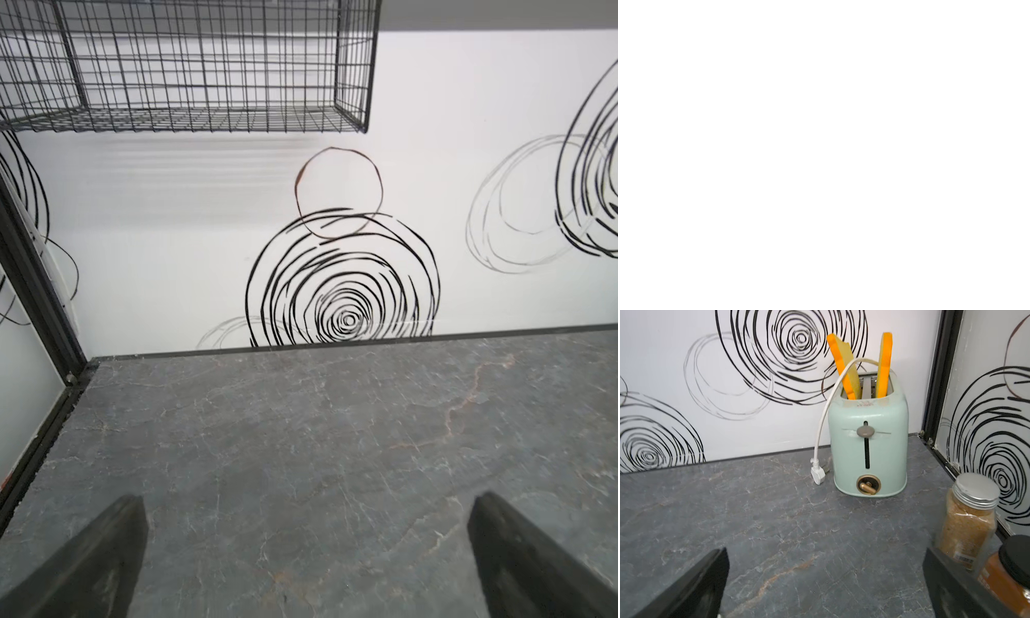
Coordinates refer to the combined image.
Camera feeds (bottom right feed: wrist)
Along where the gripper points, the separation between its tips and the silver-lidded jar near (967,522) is 10.7cm.
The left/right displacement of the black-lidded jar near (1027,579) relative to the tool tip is 16.2cm right.
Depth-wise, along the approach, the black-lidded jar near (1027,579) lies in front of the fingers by 4.1cm.
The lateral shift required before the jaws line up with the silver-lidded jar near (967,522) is 15.8cm right.
